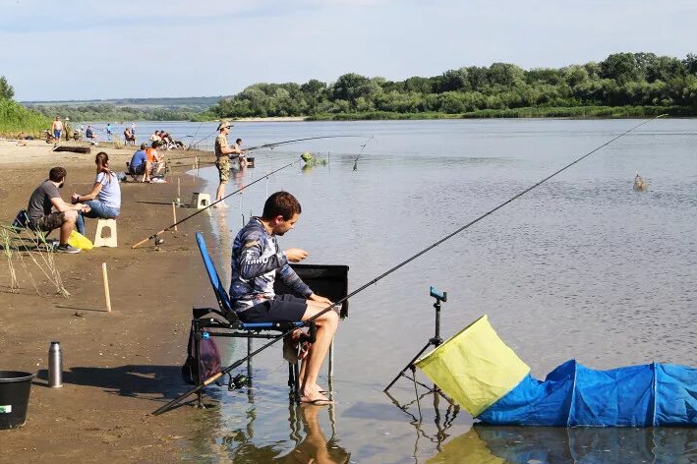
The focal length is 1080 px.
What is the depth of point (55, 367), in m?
8.211
